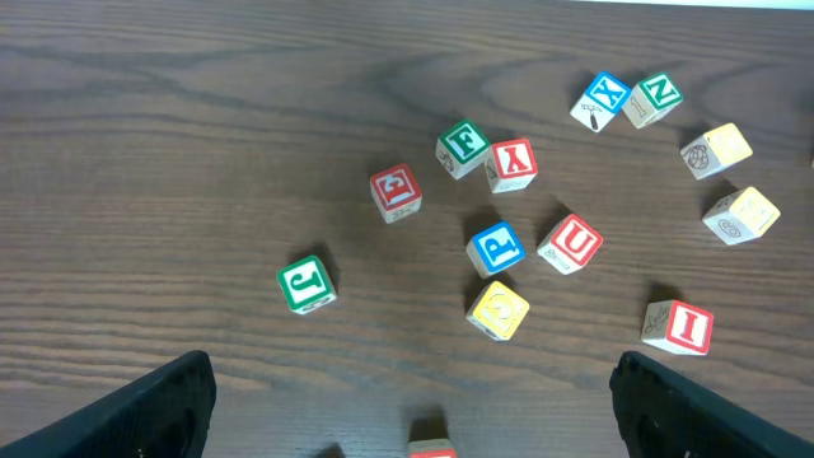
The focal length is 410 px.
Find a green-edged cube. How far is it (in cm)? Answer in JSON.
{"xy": [303, 279], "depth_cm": 28.4}
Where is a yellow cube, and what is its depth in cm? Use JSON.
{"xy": [499, 311], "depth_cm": 28.3}
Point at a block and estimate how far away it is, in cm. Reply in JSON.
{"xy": [677, 330], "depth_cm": 28.4}
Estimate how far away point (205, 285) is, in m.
0.310
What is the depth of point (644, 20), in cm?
39.3
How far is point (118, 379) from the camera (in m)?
0.290
